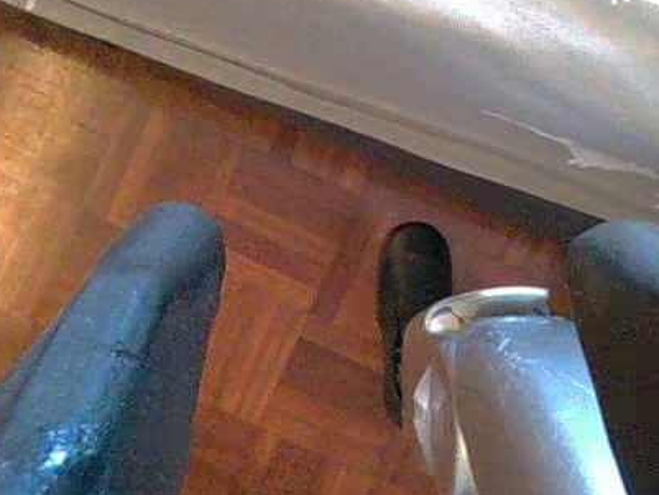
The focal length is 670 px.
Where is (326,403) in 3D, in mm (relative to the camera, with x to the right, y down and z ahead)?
(-4, 162, 699)

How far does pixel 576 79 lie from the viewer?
0.817ft

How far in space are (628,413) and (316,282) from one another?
604 millimetres

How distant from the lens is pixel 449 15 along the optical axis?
0.243 metres

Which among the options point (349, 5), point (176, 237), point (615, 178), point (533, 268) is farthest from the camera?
point (533, 268)

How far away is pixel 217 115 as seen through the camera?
67.3 cm

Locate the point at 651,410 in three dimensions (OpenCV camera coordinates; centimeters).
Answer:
(3.9, 2.0, 8.0)

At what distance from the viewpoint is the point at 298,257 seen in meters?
0.685

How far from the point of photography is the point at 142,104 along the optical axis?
0.676 m

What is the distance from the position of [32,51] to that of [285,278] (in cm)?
35.2

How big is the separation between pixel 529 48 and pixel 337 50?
0.091 metres

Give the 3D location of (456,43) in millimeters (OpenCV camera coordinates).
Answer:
(49, -80, 254)

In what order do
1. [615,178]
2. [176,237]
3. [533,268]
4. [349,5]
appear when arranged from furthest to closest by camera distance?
[533,268]
[615,178]
[349,5]
[176,237]

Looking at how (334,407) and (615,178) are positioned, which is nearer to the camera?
(615,178)

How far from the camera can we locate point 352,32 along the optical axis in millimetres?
274

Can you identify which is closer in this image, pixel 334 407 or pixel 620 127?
pixel 620 127

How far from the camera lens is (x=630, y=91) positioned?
9.64 inches

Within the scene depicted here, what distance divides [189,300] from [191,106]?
62.2 centimetres

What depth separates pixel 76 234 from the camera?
690mm

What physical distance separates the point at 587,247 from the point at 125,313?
68mm

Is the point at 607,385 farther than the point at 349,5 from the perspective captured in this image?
No

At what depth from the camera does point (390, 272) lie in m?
0.658

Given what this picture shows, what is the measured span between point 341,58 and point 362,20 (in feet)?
0.140
